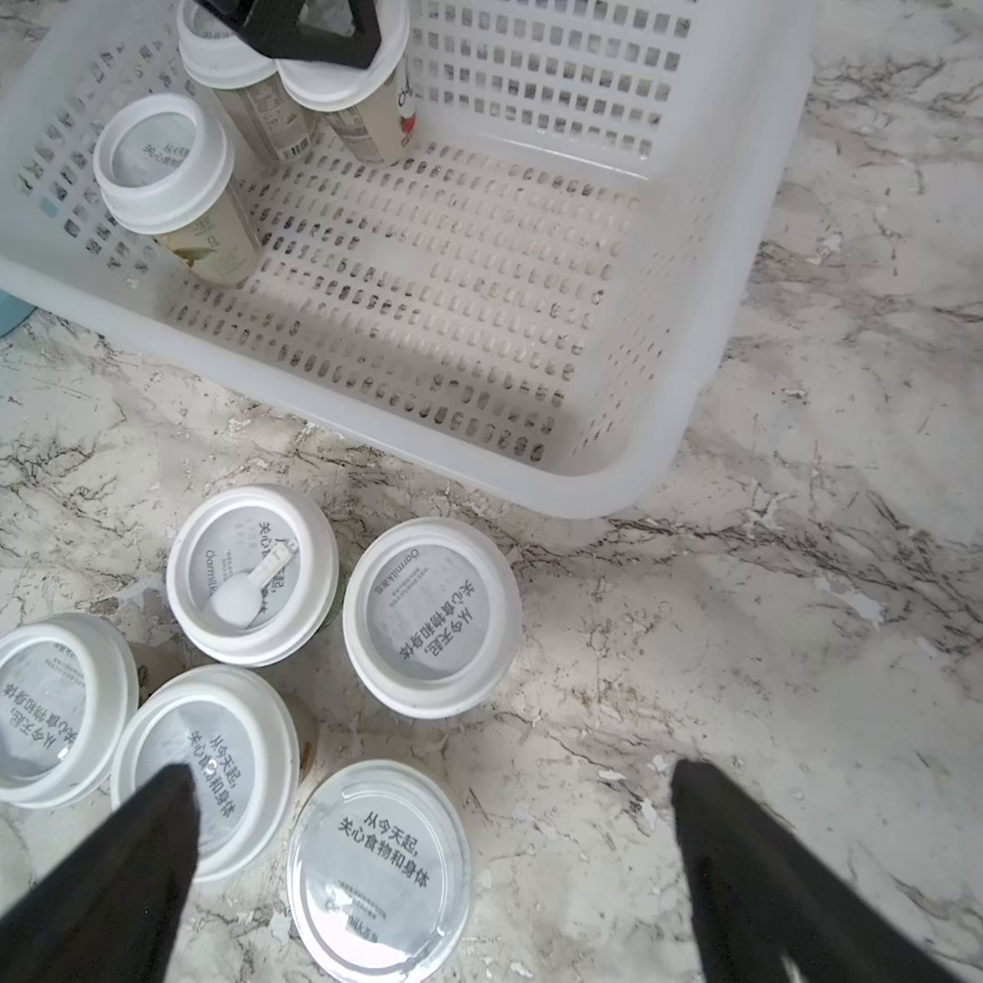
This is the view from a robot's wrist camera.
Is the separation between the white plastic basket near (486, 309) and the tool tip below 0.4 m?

Yep.

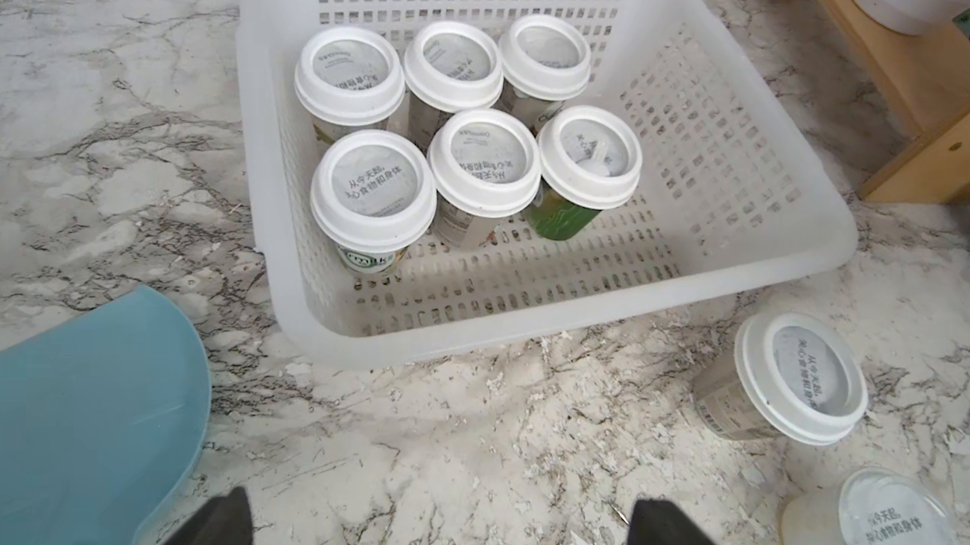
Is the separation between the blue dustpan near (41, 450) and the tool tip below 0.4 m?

Yep.

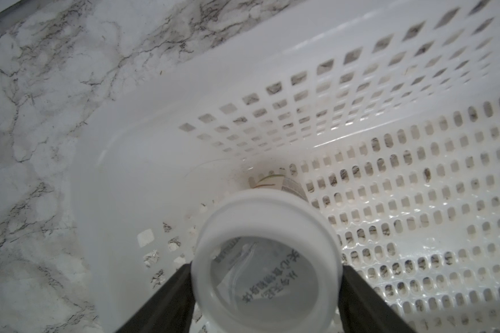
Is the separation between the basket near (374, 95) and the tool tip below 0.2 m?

Yep.

